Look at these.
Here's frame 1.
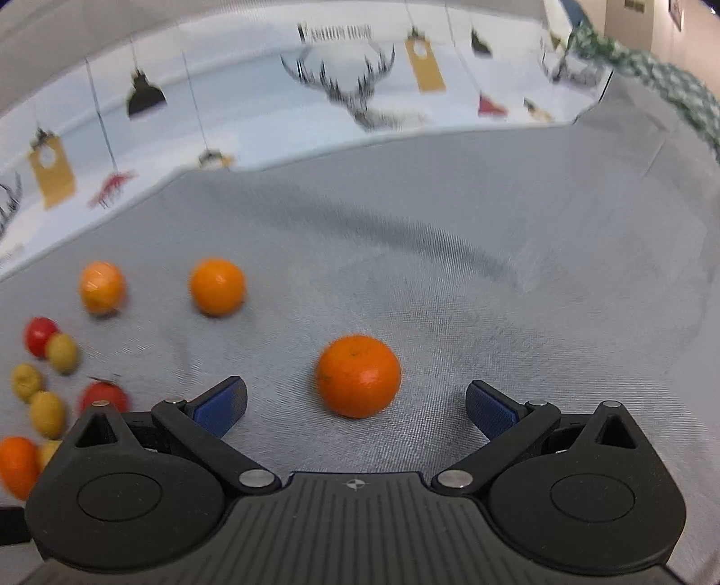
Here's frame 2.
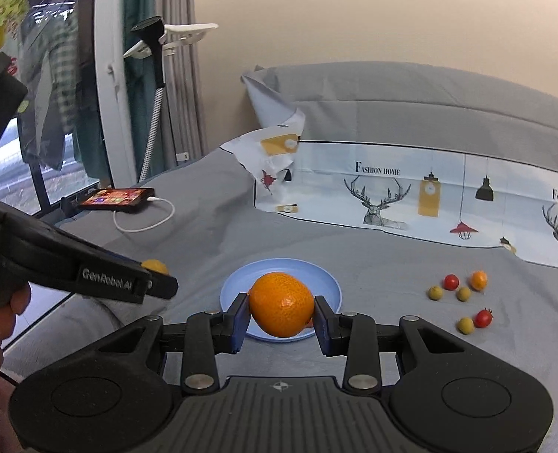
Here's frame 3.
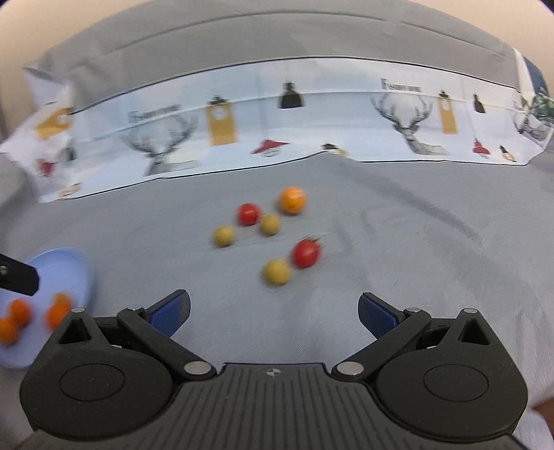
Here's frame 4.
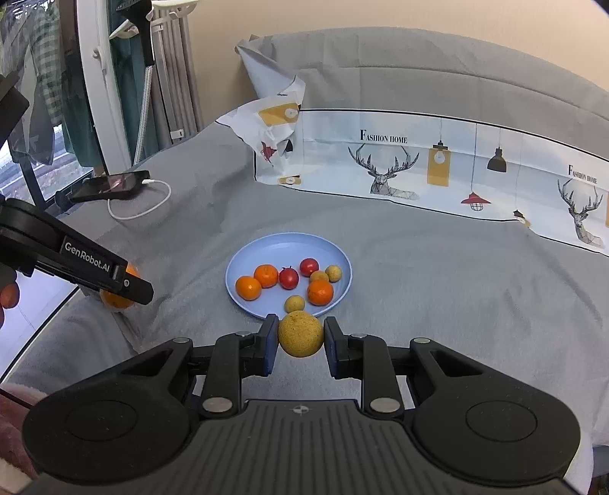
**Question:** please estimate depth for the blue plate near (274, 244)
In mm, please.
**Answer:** From where the picture was taken, the blue plate near (274, 244) is about 510 mm away.

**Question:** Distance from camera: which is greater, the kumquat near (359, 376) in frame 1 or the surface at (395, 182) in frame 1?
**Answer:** Looking at the kumquat near (359, 376) in frame 1 and the surface at (395, 182) in frame 1, the one further back is the surface at (395, 182) in frame 1.

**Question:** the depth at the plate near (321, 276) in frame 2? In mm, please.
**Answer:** Looking through the camera, the plate near (321, 276) in frame 2 is about 483 mm away.

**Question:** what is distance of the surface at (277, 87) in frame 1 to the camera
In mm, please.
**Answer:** The depth at the surface at (277, 87) in frame 1 is 394 mm.

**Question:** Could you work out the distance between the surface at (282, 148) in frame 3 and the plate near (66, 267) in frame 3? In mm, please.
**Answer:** The distance from the surface at (282, 148) in frame 3 to the plate near (66, 267) in frame 3 is 447 mm.

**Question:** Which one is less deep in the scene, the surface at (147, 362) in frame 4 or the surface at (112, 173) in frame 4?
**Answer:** Between the surface at (147, 362) in frame 4 and the surface at (112, 173) in frame 4, the one more in the foreground is the surface at (147, 362) in frame 4.

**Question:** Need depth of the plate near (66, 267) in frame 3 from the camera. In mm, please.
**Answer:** Measured from the camera, the plate near (66, 267) in frame 3 is 273 mm away.

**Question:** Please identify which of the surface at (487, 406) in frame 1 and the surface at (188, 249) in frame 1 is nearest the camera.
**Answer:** Out of the surface at (487, 406) in frame 1 and the surface at (188, 249) in frame 1, closest to the camera is the surface at (487, 406) in frame 1.

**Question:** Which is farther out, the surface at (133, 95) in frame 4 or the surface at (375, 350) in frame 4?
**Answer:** Comparing the surface at (133, 95) in frame 4 with the surface at (375, 350) in frame 4, the object at greater depth is the surface at (133, 95) in frame 4.

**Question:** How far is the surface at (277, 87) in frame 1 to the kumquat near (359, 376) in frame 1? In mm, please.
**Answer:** From the surface at (277, 87) in frame 1 to the kumquat near (359, 376) in frame 1 it is 437 mm.

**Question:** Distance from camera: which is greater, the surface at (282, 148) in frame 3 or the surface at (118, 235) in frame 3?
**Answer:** For the surface at (282, 148) in frame 3 versus the surface at (118, 235) in frame 3, the deeper object is the surface at (282, 148) in frame 3.

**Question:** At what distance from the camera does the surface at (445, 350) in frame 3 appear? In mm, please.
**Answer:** As far as I can tell, the surface at (445, 350) in frame 3 is 56 mm from the camera.

